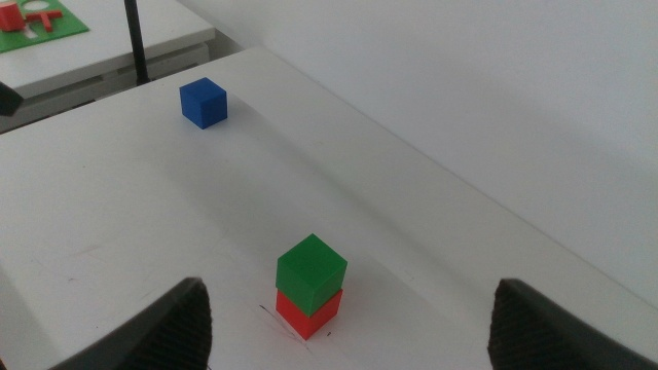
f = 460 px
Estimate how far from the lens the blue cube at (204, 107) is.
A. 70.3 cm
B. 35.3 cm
A
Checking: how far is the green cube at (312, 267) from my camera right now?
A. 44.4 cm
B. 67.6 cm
A
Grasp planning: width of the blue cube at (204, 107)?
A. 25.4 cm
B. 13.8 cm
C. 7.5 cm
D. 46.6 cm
C
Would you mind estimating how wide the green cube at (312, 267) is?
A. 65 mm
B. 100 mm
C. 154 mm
A
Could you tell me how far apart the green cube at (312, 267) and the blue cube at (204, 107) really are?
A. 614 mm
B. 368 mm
B
